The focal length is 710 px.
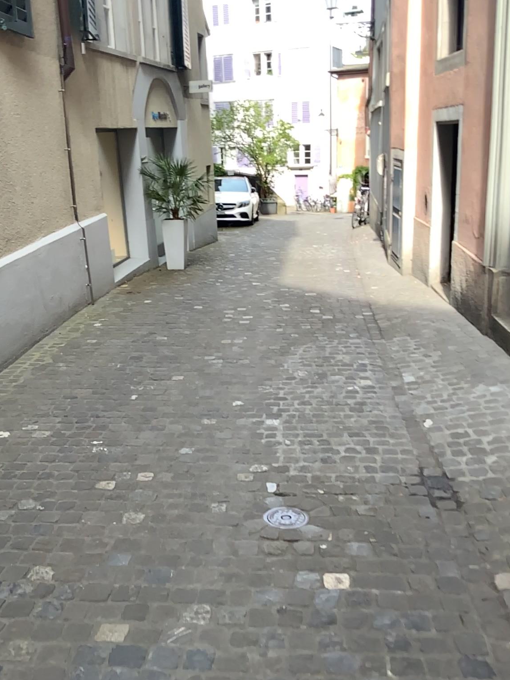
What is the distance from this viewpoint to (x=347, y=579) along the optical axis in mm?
2534

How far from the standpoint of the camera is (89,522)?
9.67ft

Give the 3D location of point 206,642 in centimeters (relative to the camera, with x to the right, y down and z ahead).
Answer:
(-15, 94, 221)

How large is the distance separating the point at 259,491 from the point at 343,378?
172cm

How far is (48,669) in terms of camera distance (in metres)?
2.10

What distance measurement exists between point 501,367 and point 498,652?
112 inches

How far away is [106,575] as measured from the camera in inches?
101

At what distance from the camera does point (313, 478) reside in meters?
3.34

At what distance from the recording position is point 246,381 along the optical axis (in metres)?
4.74

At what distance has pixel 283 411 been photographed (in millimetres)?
4194

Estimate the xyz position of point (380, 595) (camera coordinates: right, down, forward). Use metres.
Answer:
(0.43, 0.88, 2.44)

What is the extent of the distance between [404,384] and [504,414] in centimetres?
78

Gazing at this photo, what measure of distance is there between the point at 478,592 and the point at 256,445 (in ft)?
5.01

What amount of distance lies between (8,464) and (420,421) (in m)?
2.19

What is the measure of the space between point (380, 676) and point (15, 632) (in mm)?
1139

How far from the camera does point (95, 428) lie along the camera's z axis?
3.97m

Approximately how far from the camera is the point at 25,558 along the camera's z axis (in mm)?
2684

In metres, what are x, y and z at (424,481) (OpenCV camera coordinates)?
(0.78, 0.65, 3.26)
